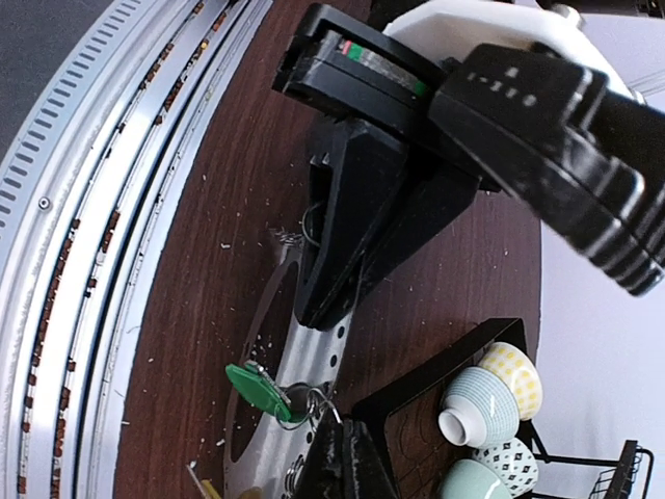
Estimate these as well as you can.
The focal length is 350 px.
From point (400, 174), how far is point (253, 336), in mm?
~240 mm
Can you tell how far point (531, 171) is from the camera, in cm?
~3.8 cm
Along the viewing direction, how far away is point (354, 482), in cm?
~6.2 cm
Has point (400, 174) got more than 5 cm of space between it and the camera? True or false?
true
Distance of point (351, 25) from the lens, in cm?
~8.9 cm
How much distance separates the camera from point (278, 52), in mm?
~366 mm
